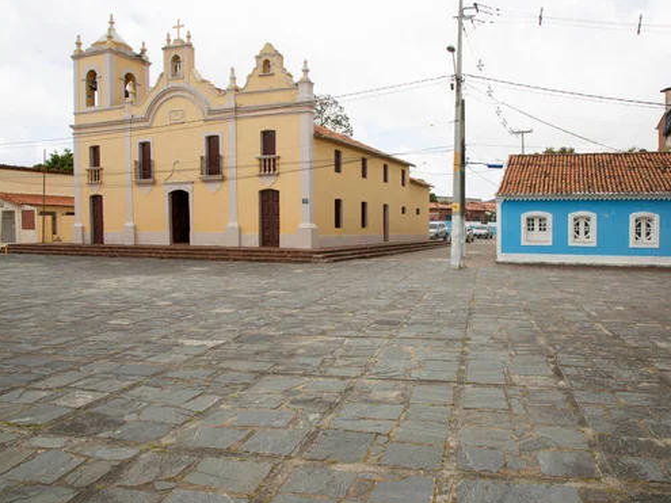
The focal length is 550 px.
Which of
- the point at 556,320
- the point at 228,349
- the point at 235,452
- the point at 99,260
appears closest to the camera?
the point at 235,452

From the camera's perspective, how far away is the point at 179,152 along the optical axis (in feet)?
79.6

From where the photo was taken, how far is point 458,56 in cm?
1760

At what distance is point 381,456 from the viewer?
130 inches

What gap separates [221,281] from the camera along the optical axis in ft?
43.8

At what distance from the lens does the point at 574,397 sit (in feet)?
14.3

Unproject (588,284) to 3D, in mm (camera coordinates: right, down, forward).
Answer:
(6071, 780, 13051)

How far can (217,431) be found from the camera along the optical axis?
368 centimetres

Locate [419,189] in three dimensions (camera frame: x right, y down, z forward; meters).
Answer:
(5.45, -4.04, 35.46)

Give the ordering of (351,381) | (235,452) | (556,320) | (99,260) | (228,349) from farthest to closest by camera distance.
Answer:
(99,260), (556,320), (228,349), (351,381), (235,452)

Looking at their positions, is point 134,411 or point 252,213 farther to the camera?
point 252,213

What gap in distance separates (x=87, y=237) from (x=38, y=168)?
12.0m

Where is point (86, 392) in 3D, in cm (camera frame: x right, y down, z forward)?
(-206, 117, 454)

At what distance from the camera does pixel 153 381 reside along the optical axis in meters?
4.83

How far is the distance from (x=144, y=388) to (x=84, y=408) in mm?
573

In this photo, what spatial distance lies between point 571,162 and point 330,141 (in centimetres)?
974

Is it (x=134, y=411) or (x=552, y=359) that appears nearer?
(x=134, y=411)

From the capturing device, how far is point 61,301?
9778mm

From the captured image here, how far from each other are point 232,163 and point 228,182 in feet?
2.67

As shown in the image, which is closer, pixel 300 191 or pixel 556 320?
pixel 556 320

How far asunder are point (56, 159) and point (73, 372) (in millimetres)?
43372

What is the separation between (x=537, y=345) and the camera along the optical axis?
20.4ft

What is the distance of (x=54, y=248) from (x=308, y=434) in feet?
80.7
